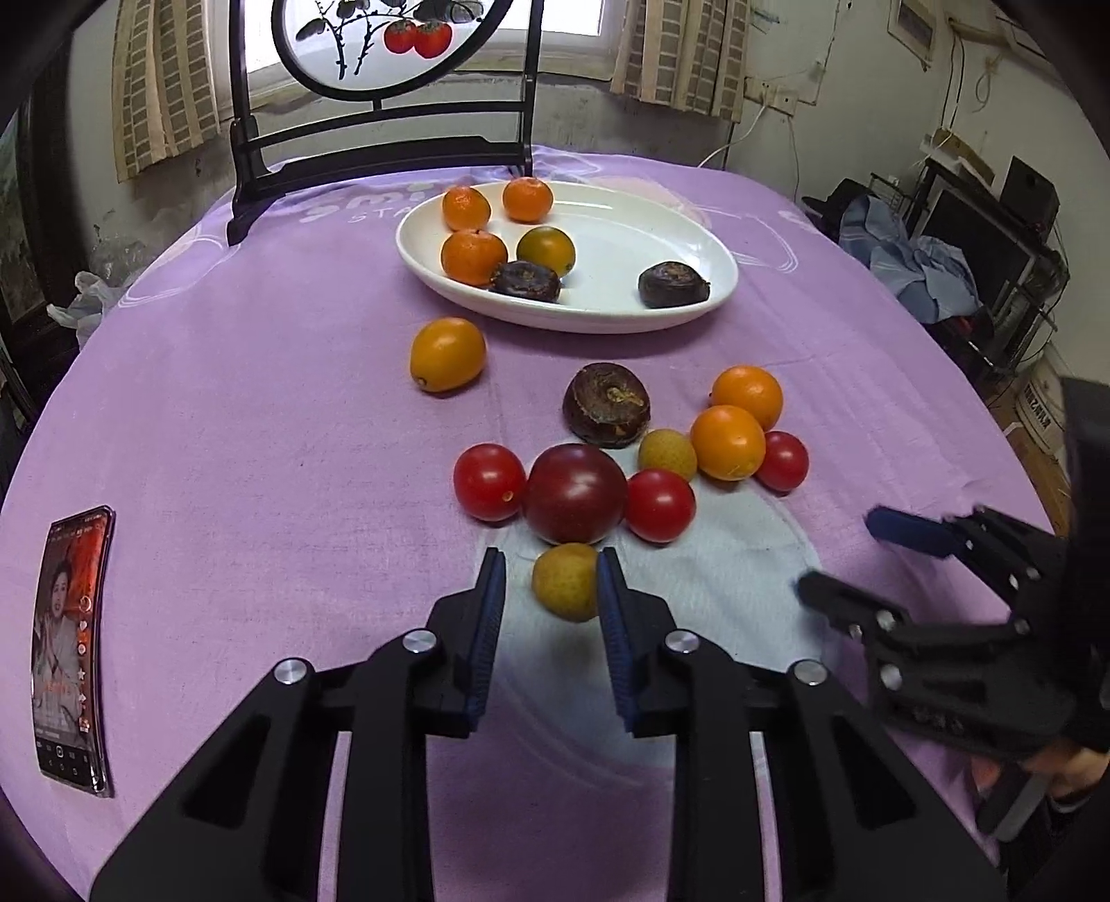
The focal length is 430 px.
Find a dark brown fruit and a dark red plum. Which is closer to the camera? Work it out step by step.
Dark brown fruit: at (607, 404), depth: about 19.4 cm
Dark red plum: at (575, 491), depth: about 14.8 cm
Depths: 14.8 < 19.4
Closer: dark red plum
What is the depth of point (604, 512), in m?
0.151
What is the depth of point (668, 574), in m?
0.165
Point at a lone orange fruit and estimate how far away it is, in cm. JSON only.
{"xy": [446, 352], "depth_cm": 19.7}
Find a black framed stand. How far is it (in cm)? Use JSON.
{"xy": [388, 160], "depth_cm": 38.6}
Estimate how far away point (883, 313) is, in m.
0.345
